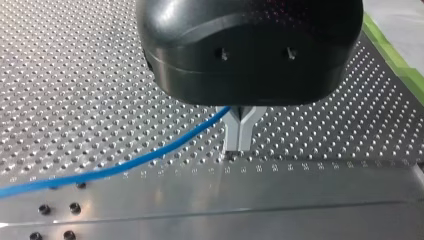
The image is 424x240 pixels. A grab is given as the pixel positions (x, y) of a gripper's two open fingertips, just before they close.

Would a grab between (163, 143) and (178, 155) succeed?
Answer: Yes

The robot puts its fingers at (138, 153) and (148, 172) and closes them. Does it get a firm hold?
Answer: Yes

